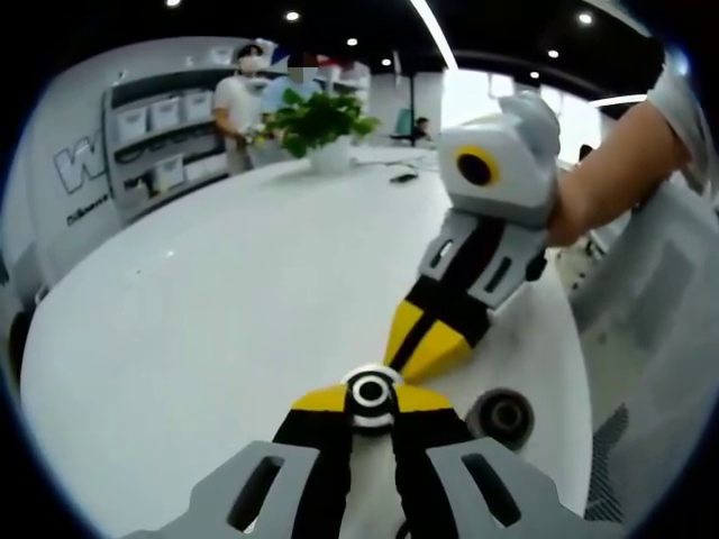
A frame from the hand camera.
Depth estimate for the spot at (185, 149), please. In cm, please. 169.2 cm
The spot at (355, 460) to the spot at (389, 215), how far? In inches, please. 13.9 in
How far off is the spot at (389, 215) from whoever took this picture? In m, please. 0.387 m
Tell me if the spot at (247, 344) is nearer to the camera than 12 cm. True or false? False
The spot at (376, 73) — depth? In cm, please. 376.8 cm
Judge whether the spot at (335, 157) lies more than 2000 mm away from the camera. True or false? False
